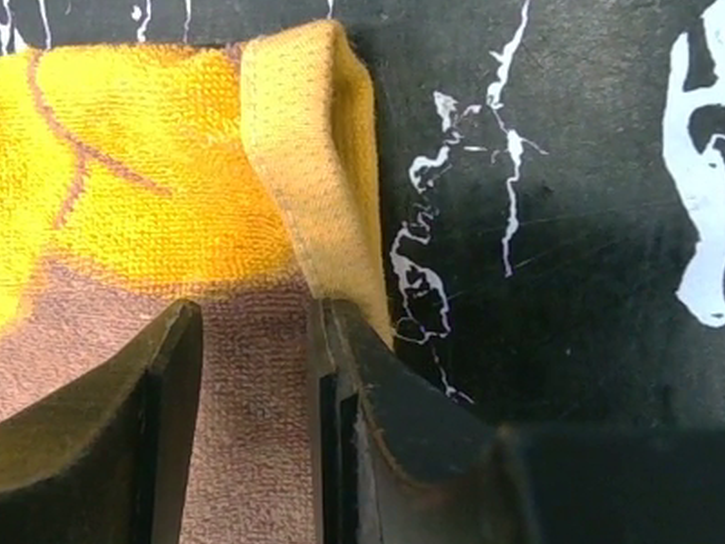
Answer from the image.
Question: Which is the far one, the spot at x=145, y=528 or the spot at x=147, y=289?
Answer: spot at x=147, y=289

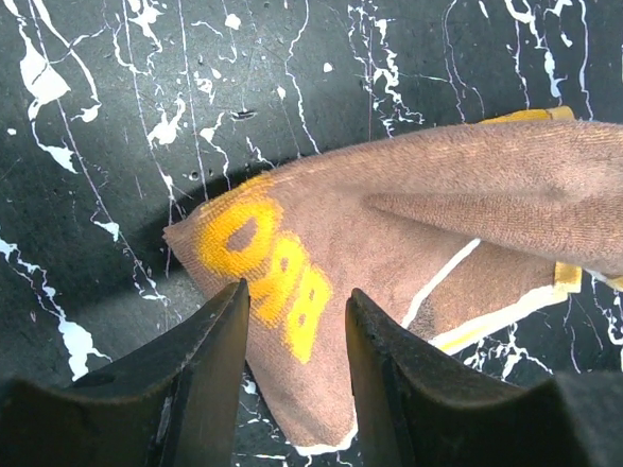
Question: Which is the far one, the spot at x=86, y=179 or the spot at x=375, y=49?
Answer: spot at x=375, y=49

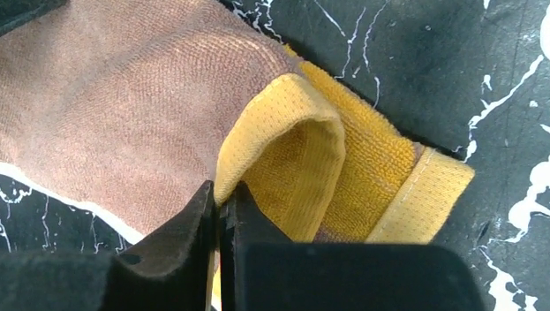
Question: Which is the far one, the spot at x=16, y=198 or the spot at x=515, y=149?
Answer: spot at x=16, y=198

